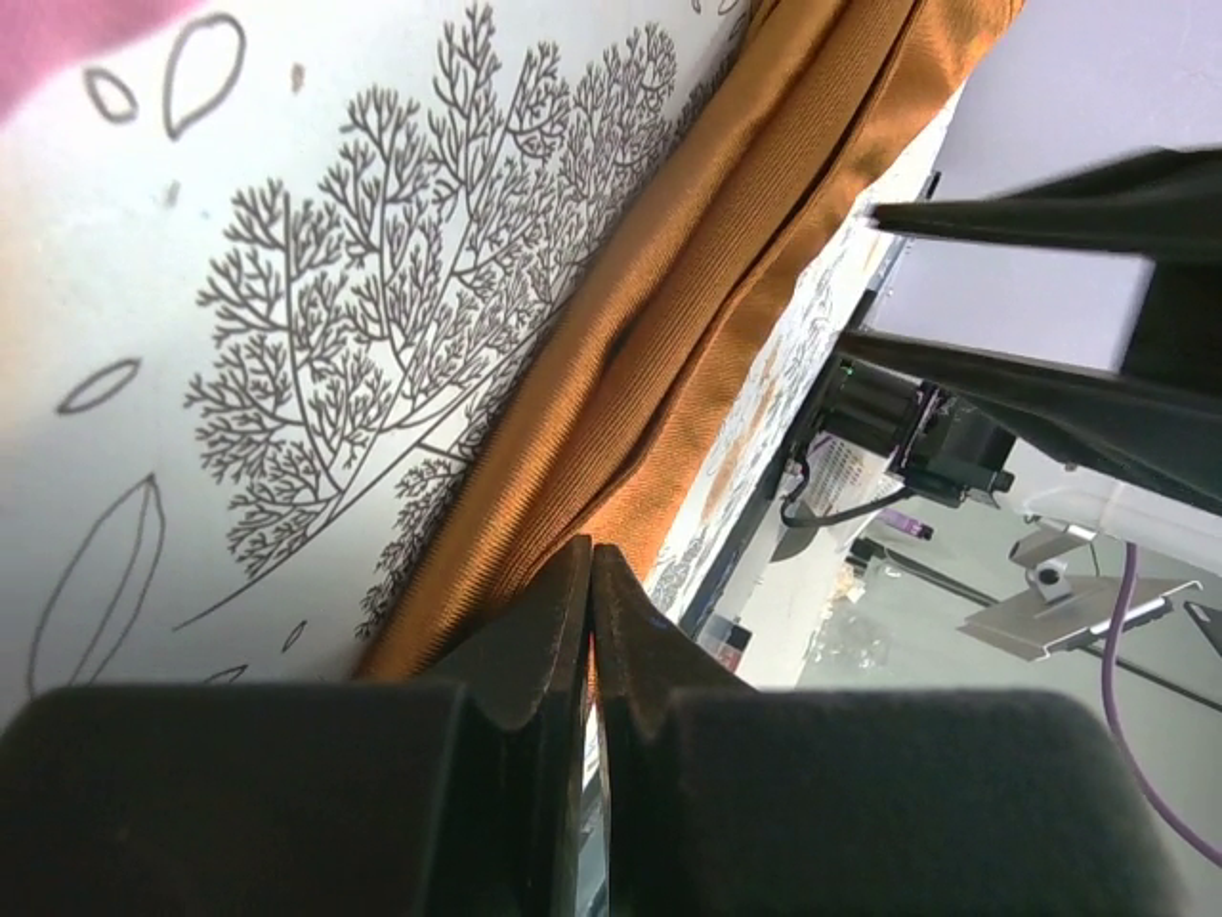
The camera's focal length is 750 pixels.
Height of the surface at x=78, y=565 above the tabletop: 0.000 m
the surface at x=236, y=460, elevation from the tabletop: 0.000 m
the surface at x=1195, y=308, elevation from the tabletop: 0.097 m
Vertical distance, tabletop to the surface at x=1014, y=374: 0.066 m
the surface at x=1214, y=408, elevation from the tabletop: 0.097 m
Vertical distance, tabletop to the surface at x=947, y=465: 0.098 m
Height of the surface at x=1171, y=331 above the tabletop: 0.096 m
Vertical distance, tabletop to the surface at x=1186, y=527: 0.229 m
